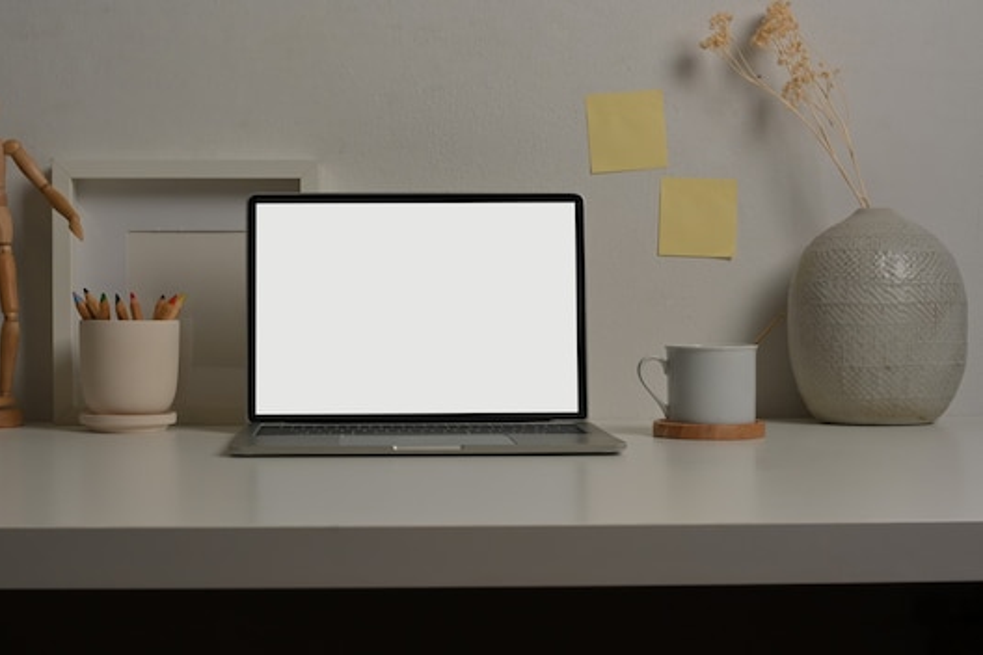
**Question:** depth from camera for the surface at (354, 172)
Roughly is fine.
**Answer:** 1.8 metres

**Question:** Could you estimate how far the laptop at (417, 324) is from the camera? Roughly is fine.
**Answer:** 1.7 metres

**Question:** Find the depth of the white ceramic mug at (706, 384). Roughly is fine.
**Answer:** 1.6 metres

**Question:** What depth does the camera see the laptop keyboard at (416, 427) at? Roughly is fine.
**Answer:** 1.6 metres

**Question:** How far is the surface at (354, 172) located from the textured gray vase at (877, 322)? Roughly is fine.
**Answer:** 0.5 metres

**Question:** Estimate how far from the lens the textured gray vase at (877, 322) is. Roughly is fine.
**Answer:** 1.7 metres

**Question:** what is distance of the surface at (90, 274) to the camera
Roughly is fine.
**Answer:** 1.8 metres

